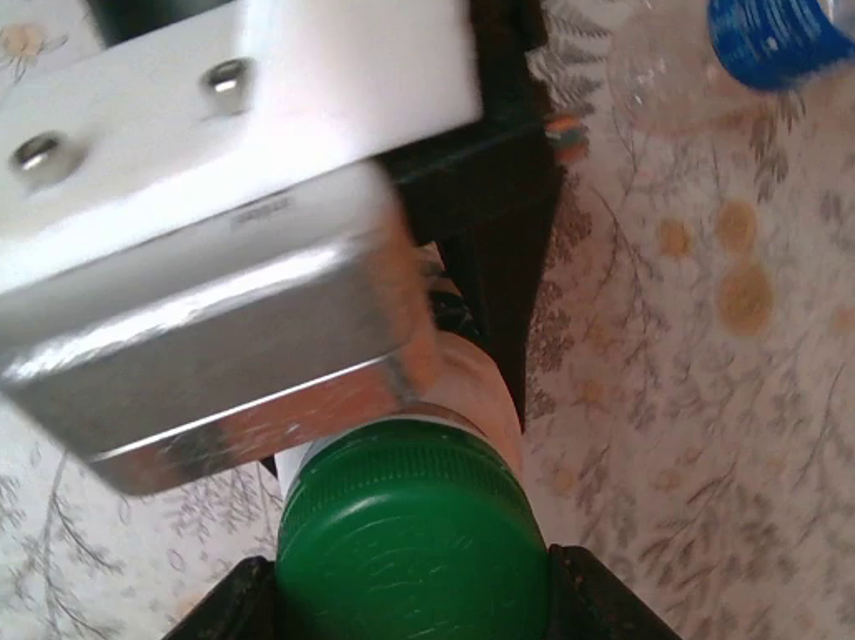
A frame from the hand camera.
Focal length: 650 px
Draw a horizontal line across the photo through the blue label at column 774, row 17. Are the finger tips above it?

No.

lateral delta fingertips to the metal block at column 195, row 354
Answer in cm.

It comes to 2.0 cm to the left.

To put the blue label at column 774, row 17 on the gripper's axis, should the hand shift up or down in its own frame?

Move the gripper up.

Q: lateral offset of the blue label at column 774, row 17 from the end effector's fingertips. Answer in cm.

Best guess: 13.0 cm to the right.

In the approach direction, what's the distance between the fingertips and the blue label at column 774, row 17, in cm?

Roughly 18.7 cm.

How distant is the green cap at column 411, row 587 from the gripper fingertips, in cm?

approx 0.8 cm

